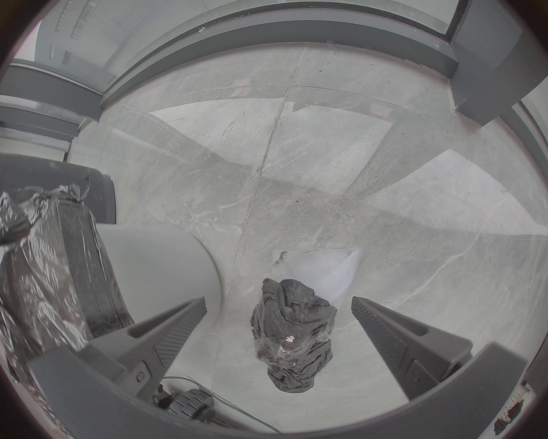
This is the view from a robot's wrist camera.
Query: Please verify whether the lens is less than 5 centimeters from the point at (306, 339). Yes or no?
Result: no
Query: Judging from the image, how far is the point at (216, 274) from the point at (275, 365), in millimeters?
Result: about 132 millimeters
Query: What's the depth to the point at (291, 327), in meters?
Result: about 0.111 meters
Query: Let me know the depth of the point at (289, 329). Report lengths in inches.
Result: about 4.4 inches
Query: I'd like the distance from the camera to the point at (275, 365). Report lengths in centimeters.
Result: about 10.5 centimeters
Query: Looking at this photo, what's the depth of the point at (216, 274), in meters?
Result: about 0.196 meters
